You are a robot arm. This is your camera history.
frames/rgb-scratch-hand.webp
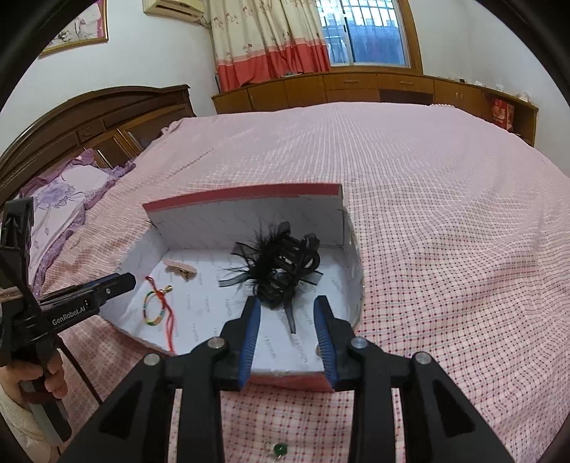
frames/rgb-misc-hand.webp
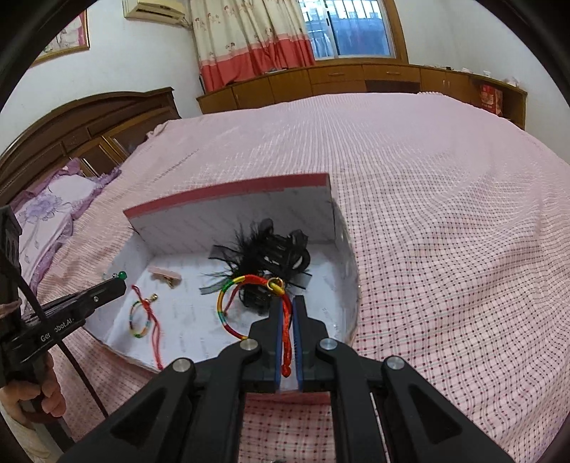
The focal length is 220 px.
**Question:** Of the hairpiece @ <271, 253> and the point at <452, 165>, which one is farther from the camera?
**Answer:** point at <452, 165>

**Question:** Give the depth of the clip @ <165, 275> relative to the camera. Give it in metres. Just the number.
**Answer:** 0.237

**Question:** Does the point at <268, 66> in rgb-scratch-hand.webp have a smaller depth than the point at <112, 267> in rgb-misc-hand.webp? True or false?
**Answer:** false

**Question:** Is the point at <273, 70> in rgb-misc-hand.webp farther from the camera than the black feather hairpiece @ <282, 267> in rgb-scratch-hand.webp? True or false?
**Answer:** true

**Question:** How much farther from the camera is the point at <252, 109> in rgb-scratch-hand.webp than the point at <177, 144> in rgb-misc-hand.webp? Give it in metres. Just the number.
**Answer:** 1.076

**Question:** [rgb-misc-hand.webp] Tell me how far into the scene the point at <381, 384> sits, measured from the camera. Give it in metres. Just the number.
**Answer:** 0.060

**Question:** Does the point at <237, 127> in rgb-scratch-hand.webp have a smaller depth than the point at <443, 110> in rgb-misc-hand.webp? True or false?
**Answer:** false

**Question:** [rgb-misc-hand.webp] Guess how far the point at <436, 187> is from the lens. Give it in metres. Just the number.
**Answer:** 0.239

